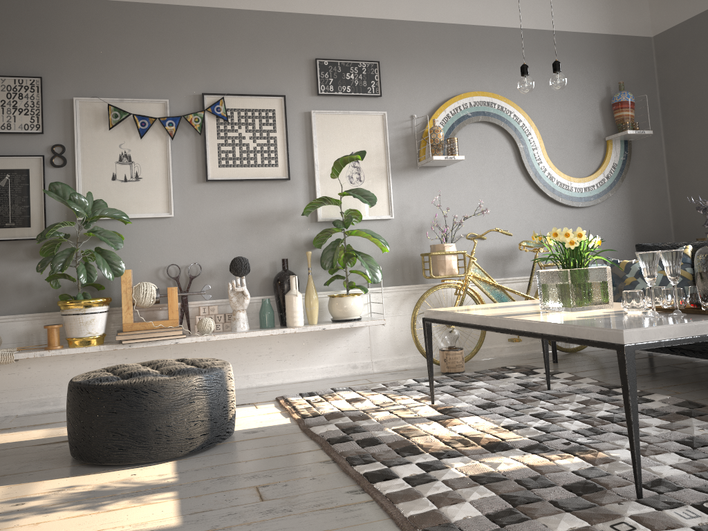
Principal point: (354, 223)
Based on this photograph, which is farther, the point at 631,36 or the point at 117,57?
the point at 631,36

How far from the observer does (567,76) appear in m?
5.12

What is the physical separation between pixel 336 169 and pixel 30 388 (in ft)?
7.70

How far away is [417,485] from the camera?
6.56 ft

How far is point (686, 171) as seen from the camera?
5.14 meters

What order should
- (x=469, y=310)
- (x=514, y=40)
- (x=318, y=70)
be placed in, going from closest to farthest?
(x=469, y=310), (x=318, y=70), (x=514, y=40)

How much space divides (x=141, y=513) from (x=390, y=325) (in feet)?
8.73

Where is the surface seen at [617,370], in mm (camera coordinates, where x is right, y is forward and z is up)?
(1658, 3855, -924)

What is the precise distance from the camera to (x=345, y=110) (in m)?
4.46

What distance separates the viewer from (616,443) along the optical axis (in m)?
2.31

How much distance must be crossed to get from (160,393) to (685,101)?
187 inches

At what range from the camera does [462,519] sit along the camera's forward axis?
5.63 ft

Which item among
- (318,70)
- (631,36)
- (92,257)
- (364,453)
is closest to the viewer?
(364,453)

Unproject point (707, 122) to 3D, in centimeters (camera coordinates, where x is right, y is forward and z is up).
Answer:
(285, 493, 81)

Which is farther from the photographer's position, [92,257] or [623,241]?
[623,241]

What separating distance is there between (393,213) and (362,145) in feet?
1.79

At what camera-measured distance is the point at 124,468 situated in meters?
2.46

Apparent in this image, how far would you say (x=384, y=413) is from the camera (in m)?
3.02

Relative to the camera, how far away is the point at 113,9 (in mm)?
4065

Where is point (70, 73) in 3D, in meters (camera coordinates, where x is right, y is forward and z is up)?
(-1.83, 3.95, 0.97)

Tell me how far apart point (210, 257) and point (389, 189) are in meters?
1.38

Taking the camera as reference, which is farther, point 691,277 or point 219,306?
point 219,306

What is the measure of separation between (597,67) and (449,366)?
295cm
